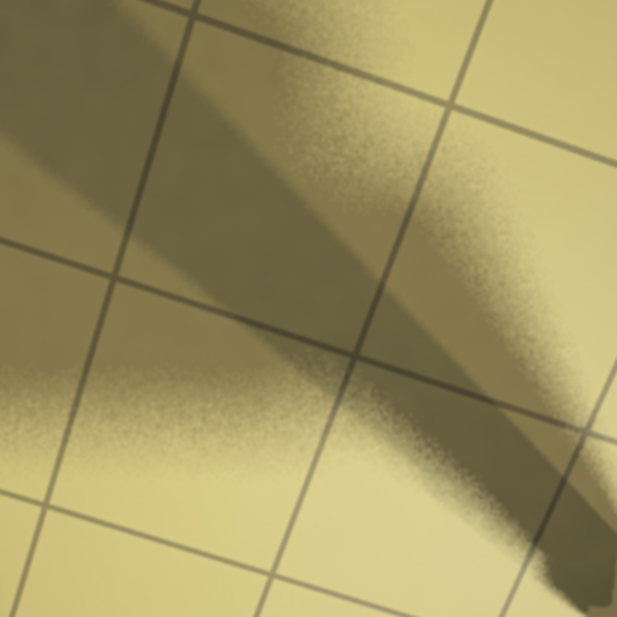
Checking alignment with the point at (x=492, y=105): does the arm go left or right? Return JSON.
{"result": "right"}
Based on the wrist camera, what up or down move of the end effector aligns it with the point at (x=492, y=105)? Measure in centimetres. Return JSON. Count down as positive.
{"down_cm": -8}
